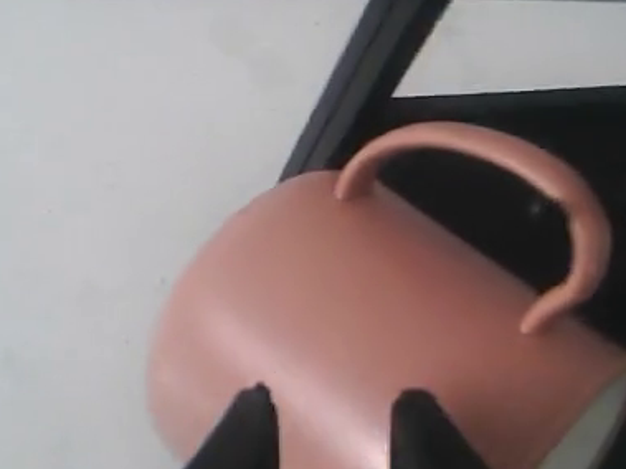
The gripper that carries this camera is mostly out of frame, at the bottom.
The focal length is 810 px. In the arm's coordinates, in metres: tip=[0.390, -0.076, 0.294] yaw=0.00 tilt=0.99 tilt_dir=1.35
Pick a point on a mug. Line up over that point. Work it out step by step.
Mug: pixel (379, 350)
Where the gripper would land: below the image
Error right in the image ≈ 0.017 m
Error up in the image ≈ 0.028 m
Image right, in the arm's axes = (cos(yaw), sin(yaw)) = (cos(0.00), sin(0.00)) = (1.000, 0.000)
Image up, in the arm's axes = (-sin(yaw), cos(yaw)) = (0.000, 1.000)
Move = error right · image right + error up · image up = 0.017 · (1.000, 0.000) + 0.028 · (0.000, 1.000) = (0.017, 0.028) m
Target = tip + move = (0.390, -0.076) + (0.017, 0.028) = (0.407, -0.048) m
Length of the move = √(0.017² + 0.028²) = 0.033 m
Lined up to begin with (within 0.02 m)? 0.033 ≥ 0.02, so no
